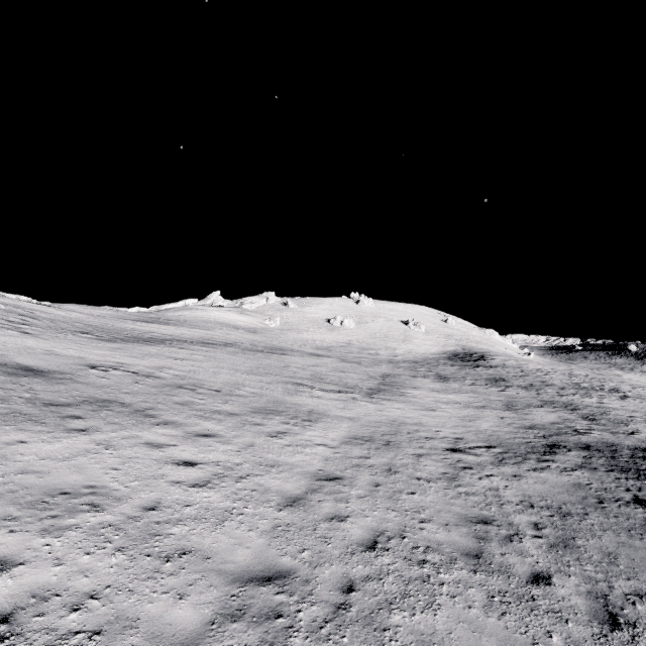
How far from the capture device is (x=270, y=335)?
206 feet

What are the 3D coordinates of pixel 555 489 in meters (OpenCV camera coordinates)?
(7.75, 5.53, 10.77)

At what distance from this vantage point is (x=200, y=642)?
418cm

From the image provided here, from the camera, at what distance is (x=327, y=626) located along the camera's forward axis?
4680 mm

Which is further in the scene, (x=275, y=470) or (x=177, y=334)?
(x=177, y=334)

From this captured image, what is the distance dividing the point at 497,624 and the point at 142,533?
20.2 feet

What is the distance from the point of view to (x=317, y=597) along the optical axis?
518cm

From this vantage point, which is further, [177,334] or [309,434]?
[177,334]

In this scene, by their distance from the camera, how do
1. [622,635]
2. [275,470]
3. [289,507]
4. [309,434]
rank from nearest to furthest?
[622,635] → [289,507] → [275,470] → [309,434]

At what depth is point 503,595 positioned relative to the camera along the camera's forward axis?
5777 millimetres

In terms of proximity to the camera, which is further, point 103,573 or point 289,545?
point 289,545

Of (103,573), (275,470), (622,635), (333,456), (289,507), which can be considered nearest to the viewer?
(103,573)

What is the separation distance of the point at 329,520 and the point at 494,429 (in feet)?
46.4

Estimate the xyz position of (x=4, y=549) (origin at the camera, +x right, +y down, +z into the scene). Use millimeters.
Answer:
(-4883, 3475, 4953)

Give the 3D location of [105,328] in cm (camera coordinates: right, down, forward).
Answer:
(-1982, 51, 2944)

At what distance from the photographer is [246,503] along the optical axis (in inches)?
293

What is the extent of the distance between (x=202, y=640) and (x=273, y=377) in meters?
17.8

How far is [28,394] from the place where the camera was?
10.6 metres

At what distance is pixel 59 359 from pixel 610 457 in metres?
25.8

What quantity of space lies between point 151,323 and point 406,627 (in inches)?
1825

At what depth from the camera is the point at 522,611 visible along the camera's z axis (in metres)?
5.46

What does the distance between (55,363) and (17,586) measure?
1281cm

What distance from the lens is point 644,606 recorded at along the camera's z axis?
5.90m
